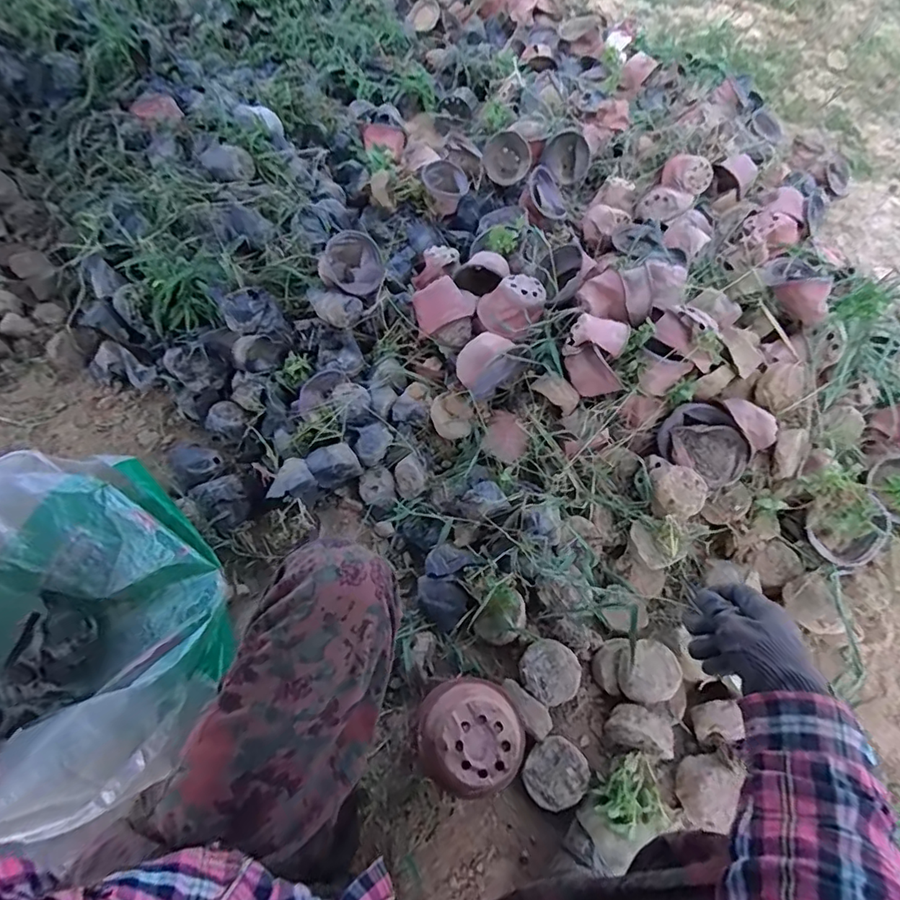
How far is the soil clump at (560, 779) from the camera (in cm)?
62.3
